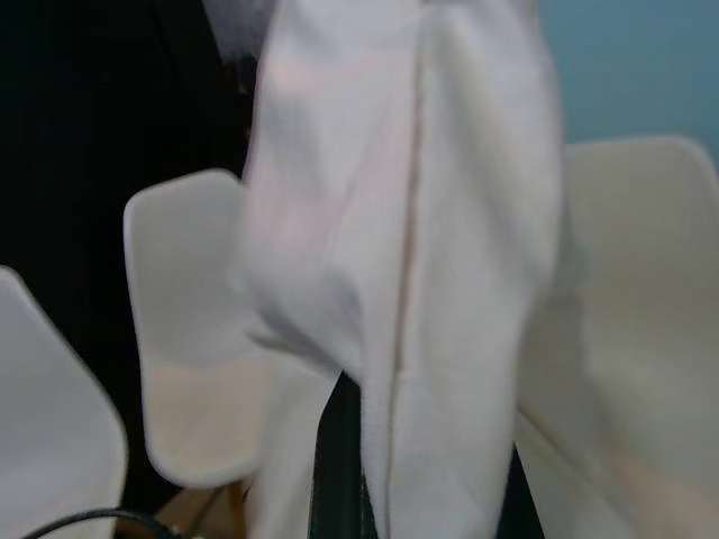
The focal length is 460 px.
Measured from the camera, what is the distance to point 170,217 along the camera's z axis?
901mm

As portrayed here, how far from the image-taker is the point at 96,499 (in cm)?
78.5

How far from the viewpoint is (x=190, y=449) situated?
2.706 ft

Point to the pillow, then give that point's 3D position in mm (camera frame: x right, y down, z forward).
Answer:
[416, 224], at (9, -7, 75)

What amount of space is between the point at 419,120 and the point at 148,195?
91.3 cm

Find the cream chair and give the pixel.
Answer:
(640, 257)

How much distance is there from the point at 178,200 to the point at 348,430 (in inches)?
36.23

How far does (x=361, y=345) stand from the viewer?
7.2 centimetres

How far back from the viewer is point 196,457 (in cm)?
81.9

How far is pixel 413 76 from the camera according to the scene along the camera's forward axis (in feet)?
0.30

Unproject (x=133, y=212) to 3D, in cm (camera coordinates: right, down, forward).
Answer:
(-44.1, -10.1, 88.4)

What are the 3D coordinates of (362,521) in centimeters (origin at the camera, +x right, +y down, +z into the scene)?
(0.0, 3.5, 6.2)

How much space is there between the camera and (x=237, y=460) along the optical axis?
0.81 meters

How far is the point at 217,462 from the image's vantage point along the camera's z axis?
815 mm

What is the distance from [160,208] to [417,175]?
2.999 feet

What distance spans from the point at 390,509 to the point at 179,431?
34.85 inches
